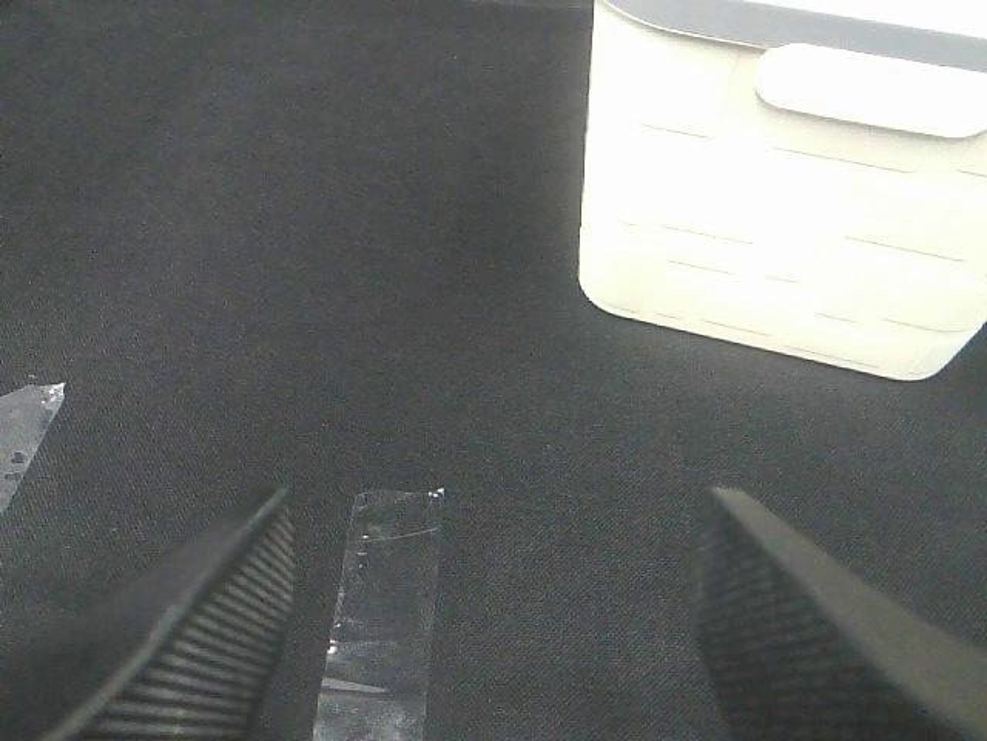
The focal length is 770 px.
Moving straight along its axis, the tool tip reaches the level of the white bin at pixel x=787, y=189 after 0.242 m.
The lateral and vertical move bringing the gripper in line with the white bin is 0.135 m right and 0.014 m up.
